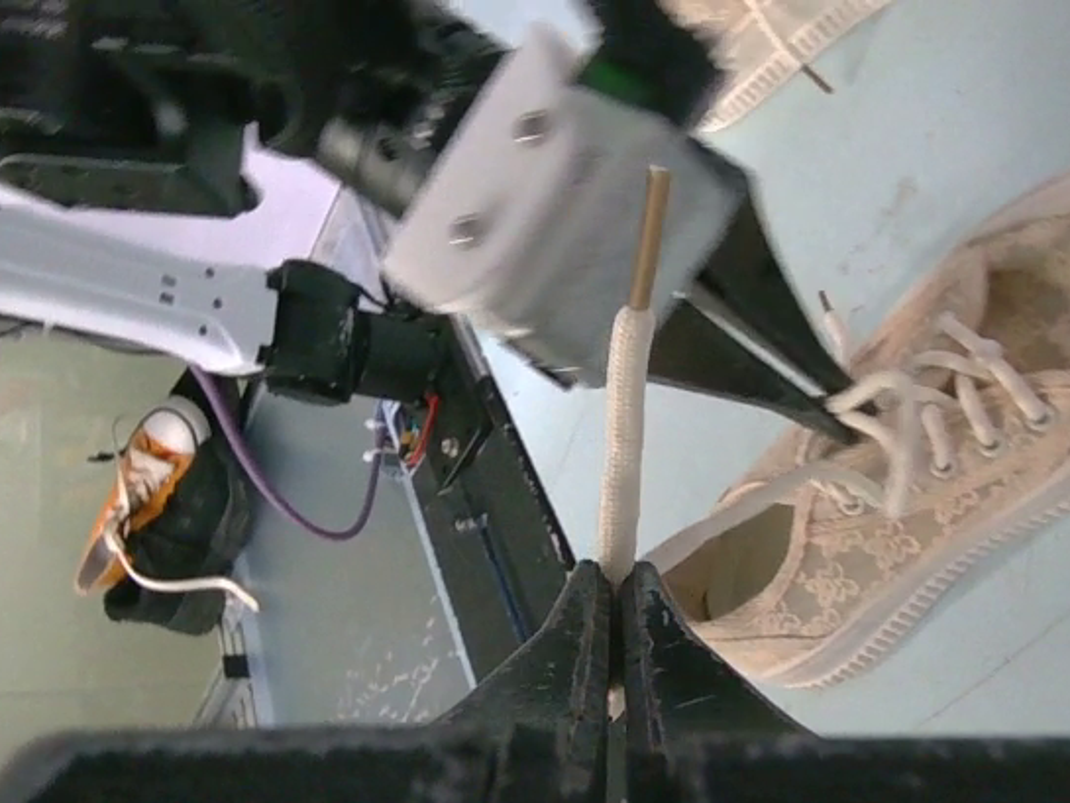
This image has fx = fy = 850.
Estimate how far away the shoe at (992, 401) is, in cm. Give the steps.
True size ~ 9.0 cm
Opposite edges: (917, 289), (1067, 512)
Size in the image = sqrt((1067 - 917)**2 + (512 - 289)**2) = 269 px
Distance from the camera = focal length * true size / size in the image = 850 * 9.0 / 269 = 28.4 cm
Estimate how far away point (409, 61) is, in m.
0.208
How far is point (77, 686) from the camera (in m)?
1.570
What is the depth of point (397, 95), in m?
0.210
